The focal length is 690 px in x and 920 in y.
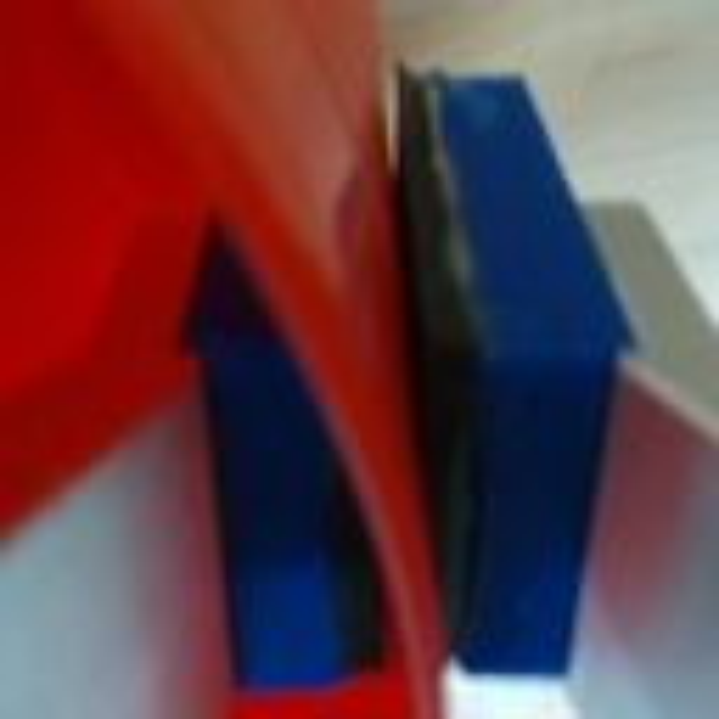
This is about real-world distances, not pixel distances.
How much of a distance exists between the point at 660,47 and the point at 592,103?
1.3 cm

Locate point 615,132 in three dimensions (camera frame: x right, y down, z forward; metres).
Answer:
(0.046, -0.031, 0.127)

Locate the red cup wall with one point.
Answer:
[339, 367]

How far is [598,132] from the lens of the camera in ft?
0.418

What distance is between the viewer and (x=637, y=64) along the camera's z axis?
0.399ft

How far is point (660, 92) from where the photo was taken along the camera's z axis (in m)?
0.124

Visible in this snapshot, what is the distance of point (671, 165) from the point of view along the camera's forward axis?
0.130m

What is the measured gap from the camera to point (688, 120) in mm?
126

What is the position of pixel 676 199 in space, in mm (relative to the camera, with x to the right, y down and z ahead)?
(60, -22, 132)

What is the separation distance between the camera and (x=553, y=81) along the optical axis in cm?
12.3

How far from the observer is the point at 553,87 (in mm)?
124

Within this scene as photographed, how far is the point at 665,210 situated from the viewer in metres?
0.133
